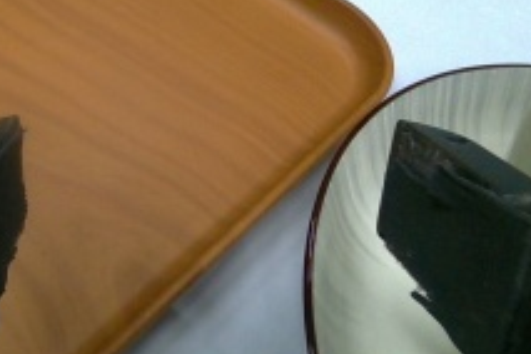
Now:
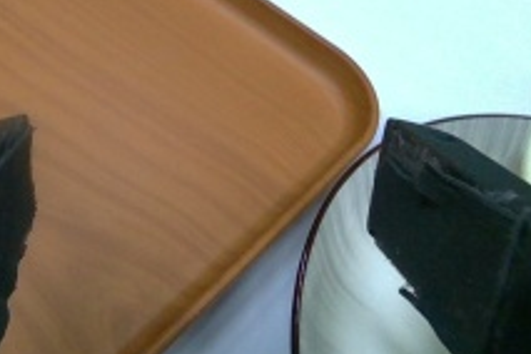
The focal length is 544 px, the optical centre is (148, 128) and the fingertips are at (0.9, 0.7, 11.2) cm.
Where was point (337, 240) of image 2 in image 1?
[351, 197]
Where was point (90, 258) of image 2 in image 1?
[93, 214]
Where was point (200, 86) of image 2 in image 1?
[207, 42]
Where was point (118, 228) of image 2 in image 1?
[121, 184]
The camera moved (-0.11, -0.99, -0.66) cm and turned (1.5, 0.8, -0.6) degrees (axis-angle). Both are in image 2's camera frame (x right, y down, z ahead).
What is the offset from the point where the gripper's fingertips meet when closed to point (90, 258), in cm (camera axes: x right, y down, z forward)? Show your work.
Same point in image 1: (93, 214)
Lens distortion: small
Corrected for the turn = (93, 214) rotated by (-1.5, -0.8, 0.6) degrees = (84, 228)
Shift in y = 228 - 258 = -30 px
Pixels from centre = 228 - 128 = 100 px
Depth = (focal length * move down - pixels from centre * move ahead) / shift = (544 * (-0.99) - 100 * (-0.66)) / (-30) = (-538.56 - (-66)) / (-30) = -472.56 / (-30) = 15.8 cm
Right of the camera = (x - centre x) * depth / focal length = (90 - 148) * 15.8 / 544 = -1.7 cm
Down from the camera = (y - centre y) * depth / focal length = (258 - 128) * 15.8 / 544 = 3.8 cm
From the fingertips = (right, down, depth) - fingertips = (-1.7, 3.8, 15.8) - (0.9, 0.7, 11.2) = (-2.6, 3.1, 4.6) cm
If I closed now, would that point be between the fingertips? no
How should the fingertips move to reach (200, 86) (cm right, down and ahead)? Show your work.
Same point in image 1: (207, 42)
Lens distortion: small
Corrected for the turn = (207, 42) rotated by (-1.5, -0.8, 0.6) degrees = (200, 57)
Shift in y = 57 - 86 = -29 px
Pixels from centre = 57 - 128 = -71 px
Depth = (focal length * move down - pixels from centre * move ahead) / shift = (544 * (-0.99) - (-71) * (-0.66)) / (-29) = (-538.56 - 46.86) / (-29) = -585.42 / (-29) = 20.2 cm
Right of the camera = (x - centre x) * depth / focal length = (200 - 148) * 20.2 / 544 = 1.9 cm
Down from the camera = (y - centre y) * depth / focal length = (86 - 128) * 20.2 / 544 = -1.6 cm
From the fingertips = (right, down, depth) - fingertips = (1.9, -1.6, 20.2) - (0.9, 0.7, 11.2) = (1.0, -2.3, 9.0) cm
If I closed now, would that point be between the fingertips? no
